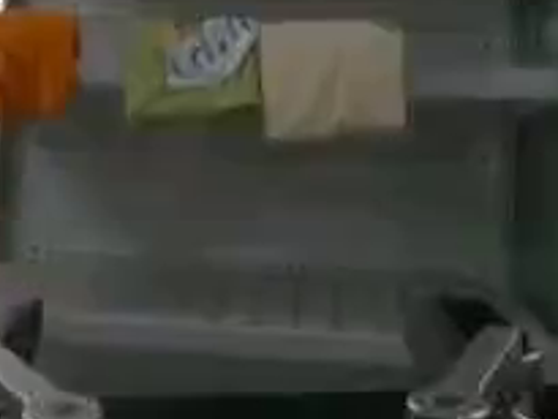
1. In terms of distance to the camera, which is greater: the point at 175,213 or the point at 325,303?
point at 175,213
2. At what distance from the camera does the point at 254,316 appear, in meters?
1.31
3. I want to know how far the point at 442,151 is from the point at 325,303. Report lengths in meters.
0.37
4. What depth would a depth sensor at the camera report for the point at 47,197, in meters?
1.61
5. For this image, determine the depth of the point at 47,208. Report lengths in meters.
1.62
